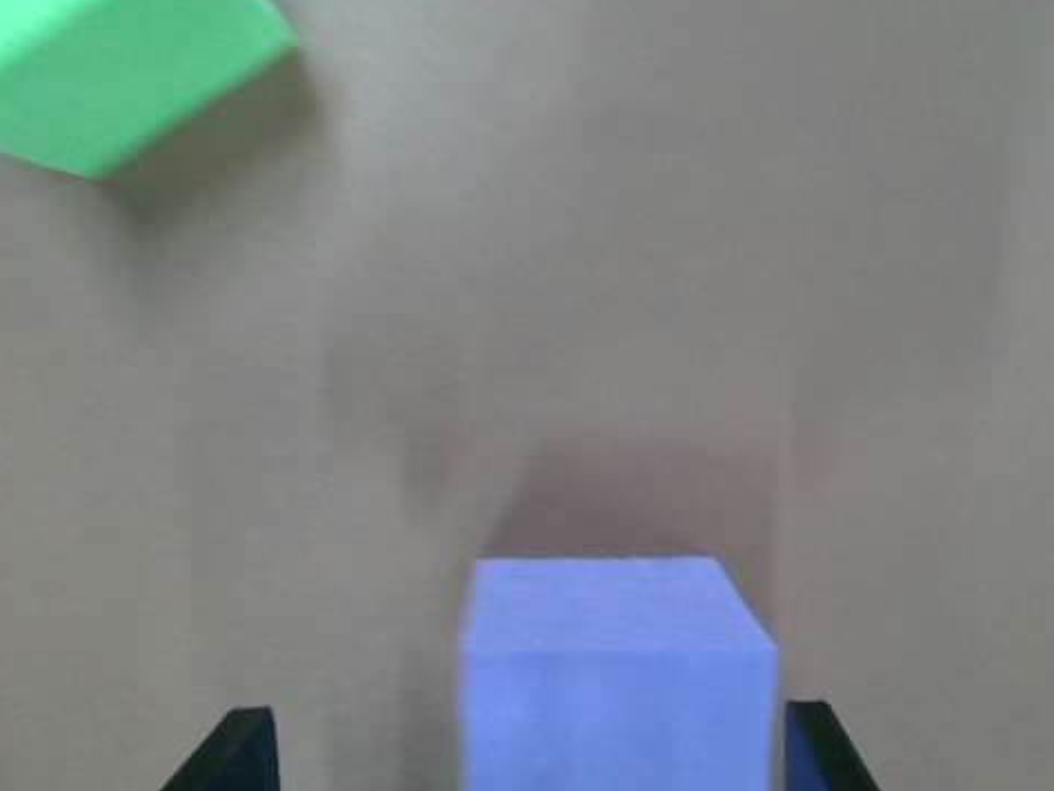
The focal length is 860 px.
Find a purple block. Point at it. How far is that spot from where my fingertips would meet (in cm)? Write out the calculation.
Where the fingertips would meet: at (531, 718), depth ≈ 16.4 cm
Purple block: at (619, 674), depth ≈ 15.7 cm
Forward = object depth − fingertip depth = 15.7 − 16.4 = -0.7 cm
Right of the fingertips ≈ 1.7 cm
Down from the fingertips ≈ -1.1 cm
Straight-line distance = √(forward² + right² + down²) = √((-0.7)² + 1.7² + (-1.1)²) = 2.1 cm
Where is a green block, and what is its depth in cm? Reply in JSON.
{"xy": [61, 12], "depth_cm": 14.1}
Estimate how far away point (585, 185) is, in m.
0.208
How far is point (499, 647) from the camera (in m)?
0.158
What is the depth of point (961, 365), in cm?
21.9
